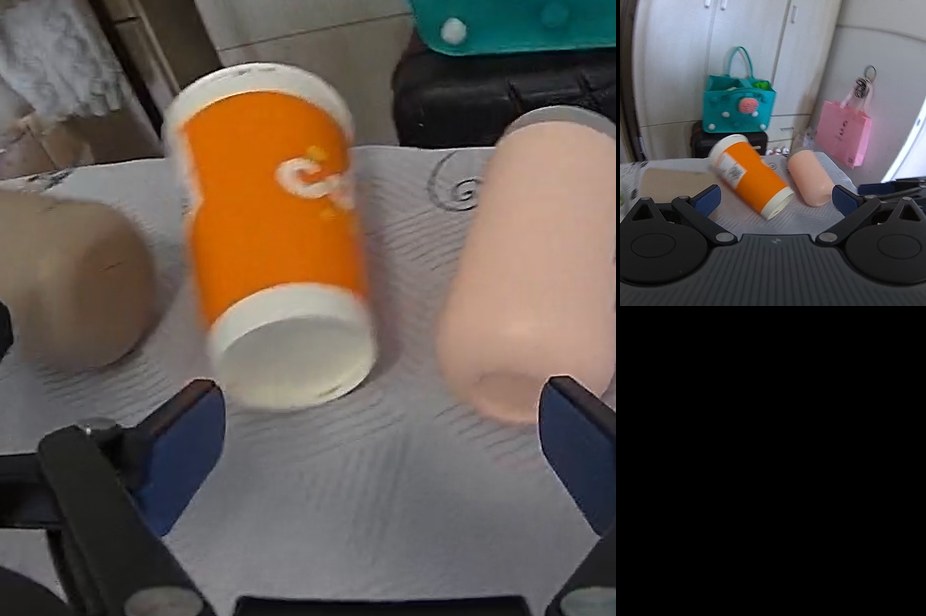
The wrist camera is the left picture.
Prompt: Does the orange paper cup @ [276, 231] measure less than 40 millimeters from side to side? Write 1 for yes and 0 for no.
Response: 0

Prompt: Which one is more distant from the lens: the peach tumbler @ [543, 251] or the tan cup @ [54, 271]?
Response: the tan cup

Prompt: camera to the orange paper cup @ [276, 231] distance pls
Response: roughly 26.9 centimeters

